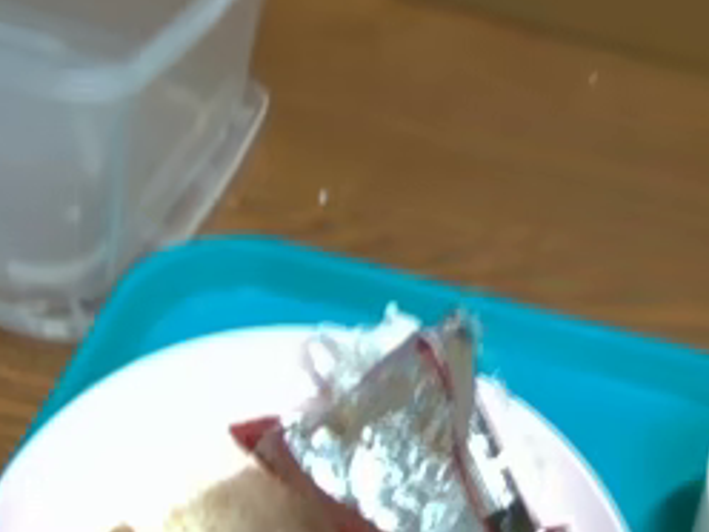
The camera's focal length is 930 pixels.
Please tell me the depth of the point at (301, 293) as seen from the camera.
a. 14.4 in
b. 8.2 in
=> a. 14.4 in
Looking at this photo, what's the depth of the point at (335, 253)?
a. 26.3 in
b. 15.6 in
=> b. 15.6 in
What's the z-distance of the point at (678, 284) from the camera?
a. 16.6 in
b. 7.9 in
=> a. 16.6 in
